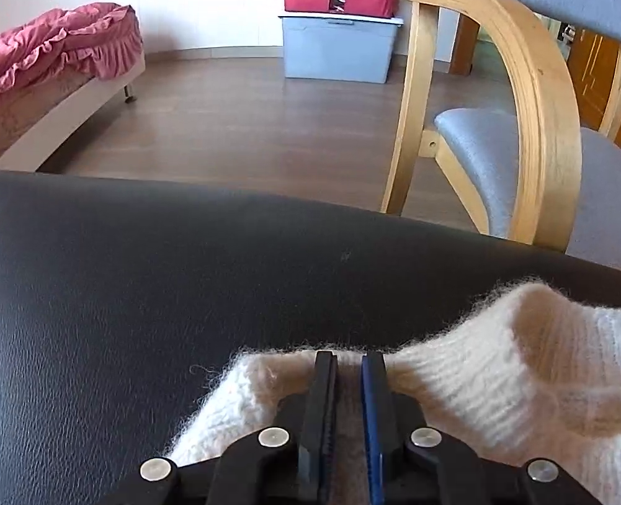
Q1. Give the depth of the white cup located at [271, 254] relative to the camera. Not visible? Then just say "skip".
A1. skip

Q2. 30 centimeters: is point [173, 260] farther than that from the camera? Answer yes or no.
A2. no

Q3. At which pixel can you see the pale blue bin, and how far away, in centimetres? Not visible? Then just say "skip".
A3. [338, 48], 166.1 centimeters

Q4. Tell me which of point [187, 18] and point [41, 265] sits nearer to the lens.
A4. point [41, 265]

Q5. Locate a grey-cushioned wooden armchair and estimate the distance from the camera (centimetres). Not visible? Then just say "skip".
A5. [536, 89], 19.3 centimeters

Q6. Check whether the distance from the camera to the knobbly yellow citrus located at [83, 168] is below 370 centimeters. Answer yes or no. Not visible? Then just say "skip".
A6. skip

